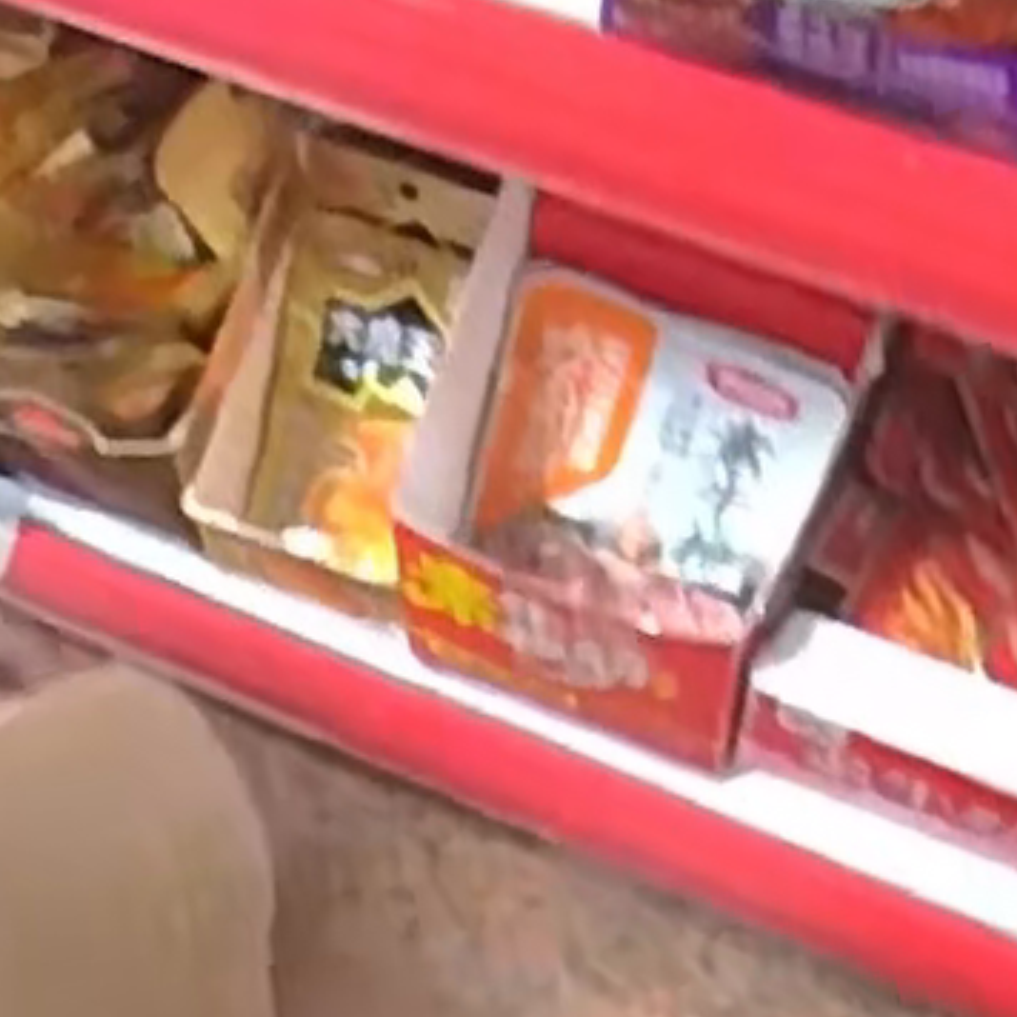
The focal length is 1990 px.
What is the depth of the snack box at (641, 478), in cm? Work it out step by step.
Edges: (701, 249), (529, 703)
Actual size ~ 15.8 cm
Size in the image = sqrt((701 - 529)**2 + (703 - 249)**2) = 485 px
Distance = focal length * actual size / size in the image = 1990 * 15.8 / 485 = 64.8 cm
